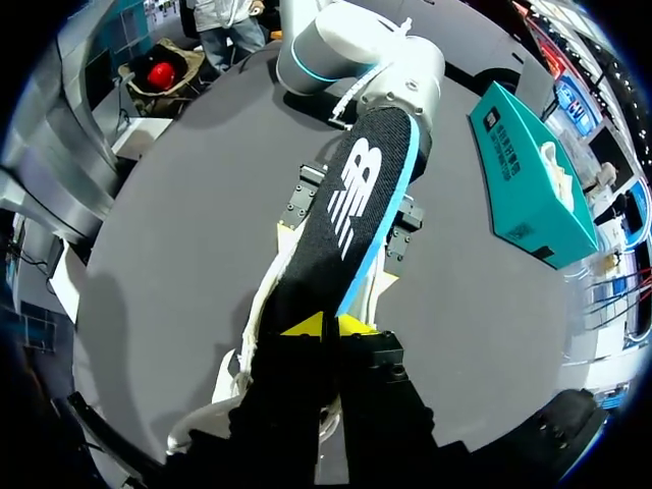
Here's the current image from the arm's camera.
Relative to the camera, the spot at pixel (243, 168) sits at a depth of two hundred sixty-eight millimetres.
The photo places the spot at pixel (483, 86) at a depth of one thousand four hundred thirty-eight millimetres.
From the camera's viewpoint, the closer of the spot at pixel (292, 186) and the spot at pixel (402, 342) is the spot at pixel (402, 342).
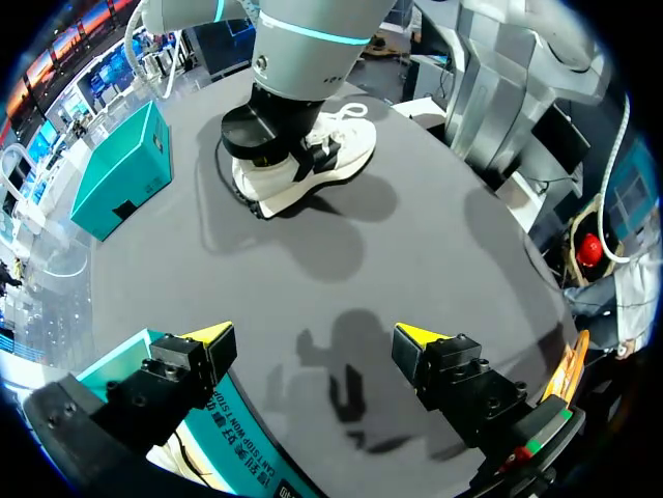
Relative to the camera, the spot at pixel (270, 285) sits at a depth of three hundred nineteen millimetres.
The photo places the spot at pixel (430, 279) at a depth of three hundred six millimetres.
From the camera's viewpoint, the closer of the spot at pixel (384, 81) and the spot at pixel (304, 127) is the spot at pixel (304, 127).
